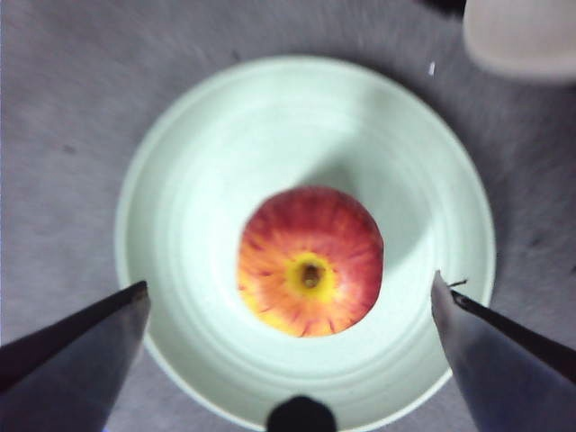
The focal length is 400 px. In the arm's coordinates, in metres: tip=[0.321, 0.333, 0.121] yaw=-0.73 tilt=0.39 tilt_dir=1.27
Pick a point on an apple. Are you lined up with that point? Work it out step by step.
Apple: at (310, 260)
Where the gripper would land: (309, 274)
Gap right in the image ≈ 0.000 m
Gap up in the image ≈ 0.006 m
Image right, in the arm's axes = (cos(yaw), sin(yaw)) = (cos(-0.73), sin(-0.73)) = (0.745, -0.667)
Image up, in the arm's axes = (-sin(yaw), cos(yaw)) = (0.667, 0.745)
Move = gap right · image right + gap up · image up = 0.000 · (0.745, -0.667) + 0.006 · (0.667, 0.745) = (0.004, 0.004) m
Goal = tip + move = (0.321, 0.333) + (0.004, 0.004) = (0.325, 0.337) m
Length of the move = √(0.004² + 0.004²) = 0.006 m
Lined up (within 0.02 m)? 0.006 < 0.02, so yes
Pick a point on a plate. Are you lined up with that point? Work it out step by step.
Plate: at (273, 125)
Where the gripper would land: (309, 274)
Gap right in the image ≈ -0.028 m
Gap up in the image ≈ 0.074 m
Image right, in the arm's axes = (cos(yaw), sin(yaw)) = (cos(-0.73), sin(-0.73)) = (0.745, -0.667)
Image up, in the arm's axes = (-sin(yaw), cos(yaw)) = (0.667, 0.745)
Move = gap right · image right + gap up · image up = -0.028 · (0.745, -0.667) + 0.074 · (0.667, 0.745) = (0.028, 0.074) m
Goal = tip + move = (0.321, 0.333) + (0.028, 0.074) = (0.349, 0.407) m
Length of the move = √(0.028² + 0.074²) = 0.079 m
Lined up (within 0.02 m)? 0.079 ≥ 0.02, so no
